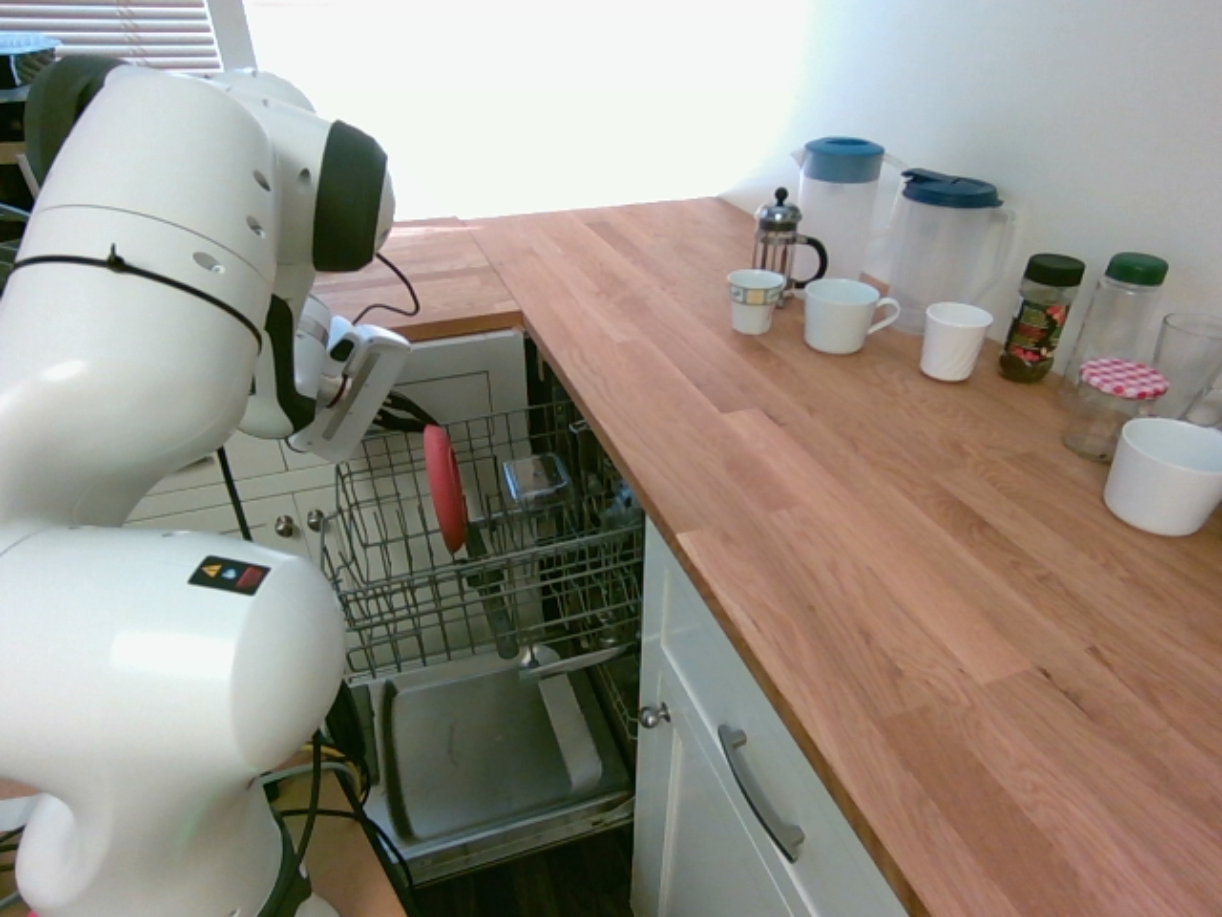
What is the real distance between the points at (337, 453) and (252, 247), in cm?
44.3
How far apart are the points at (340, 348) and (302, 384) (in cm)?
13.7
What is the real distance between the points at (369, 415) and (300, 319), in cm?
22.0
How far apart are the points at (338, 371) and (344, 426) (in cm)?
9.6
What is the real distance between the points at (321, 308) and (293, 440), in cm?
22.9
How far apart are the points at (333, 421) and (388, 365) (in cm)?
10.8
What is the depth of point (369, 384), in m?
1.014
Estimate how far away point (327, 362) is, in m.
0.950
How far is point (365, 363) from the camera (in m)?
0.999
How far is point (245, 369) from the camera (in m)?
0.737
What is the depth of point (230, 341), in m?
0.699
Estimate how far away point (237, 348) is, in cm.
70.9
